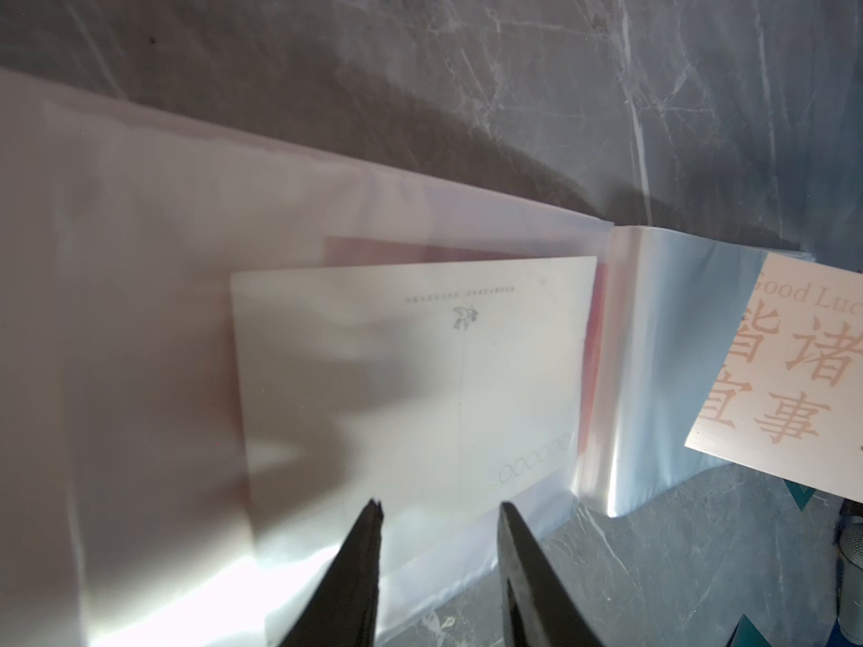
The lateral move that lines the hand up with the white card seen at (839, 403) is 16.9 centimeters to the right.
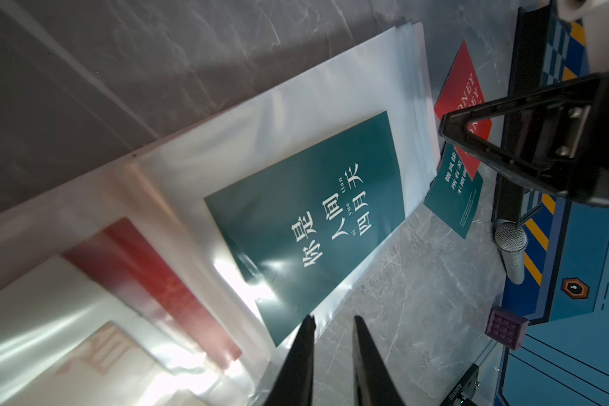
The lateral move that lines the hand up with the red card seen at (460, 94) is 14.8 centimeters to the right.
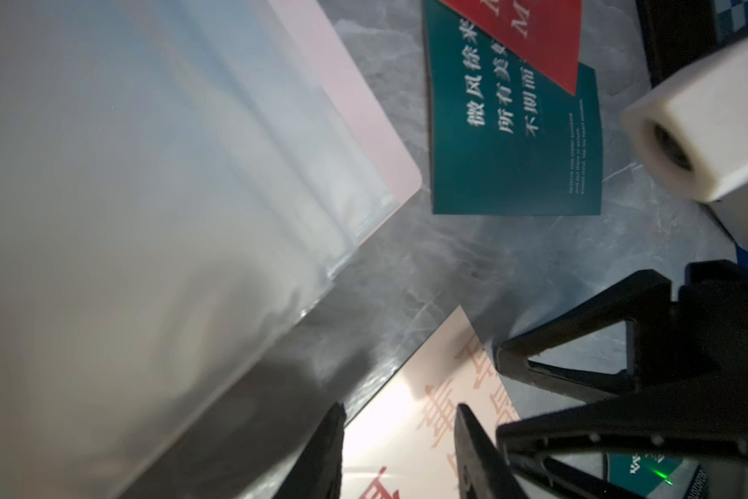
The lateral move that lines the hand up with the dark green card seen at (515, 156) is 6.1 centimeters to the right.
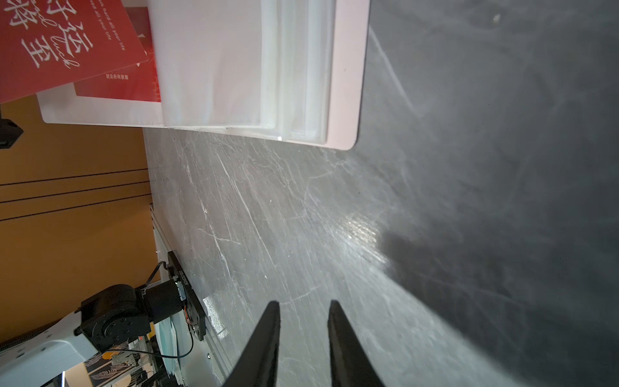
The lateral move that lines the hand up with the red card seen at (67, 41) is 22.4 centimeters to the left.
